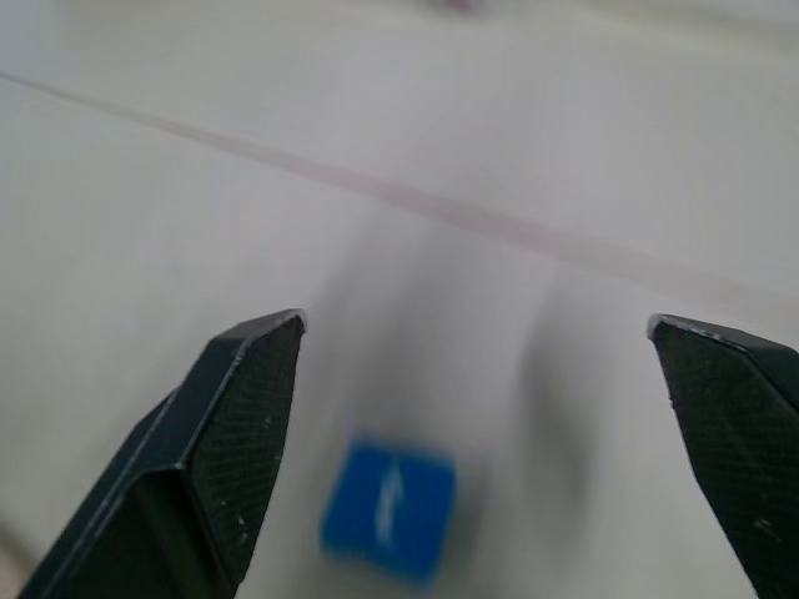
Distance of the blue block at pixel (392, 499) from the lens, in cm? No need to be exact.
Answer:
That's 12 centimeters.
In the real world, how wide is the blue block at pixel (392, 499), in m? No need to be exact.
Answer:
It's about 0.03 meters across.
